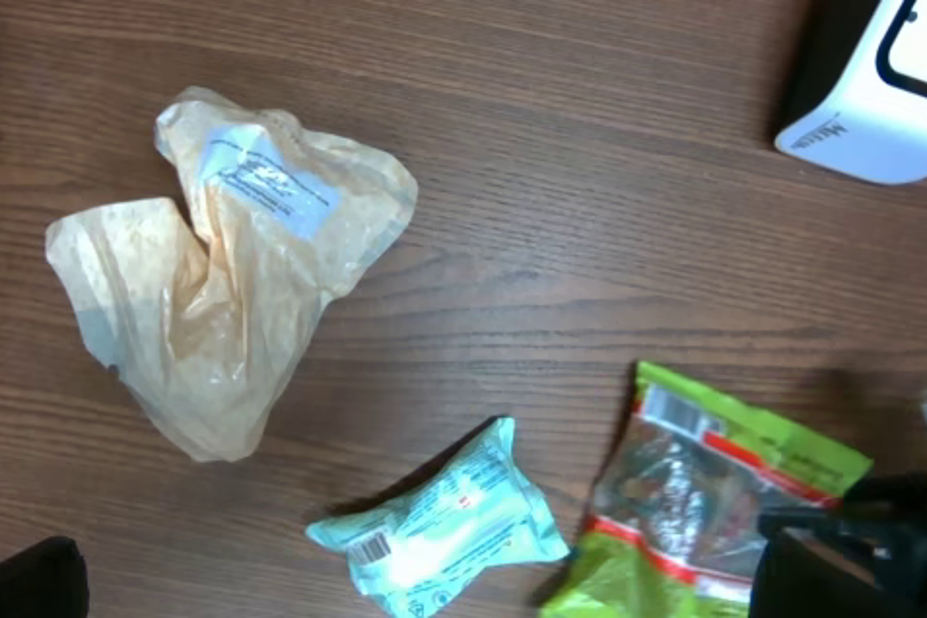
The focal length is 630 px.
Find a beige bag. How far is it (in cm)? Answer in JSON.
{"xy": [199, 304], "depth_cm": 30.6}
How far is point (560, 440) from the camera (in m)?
0.382
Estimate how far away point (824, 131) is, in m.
0.343
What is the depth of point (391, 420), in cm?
37.5
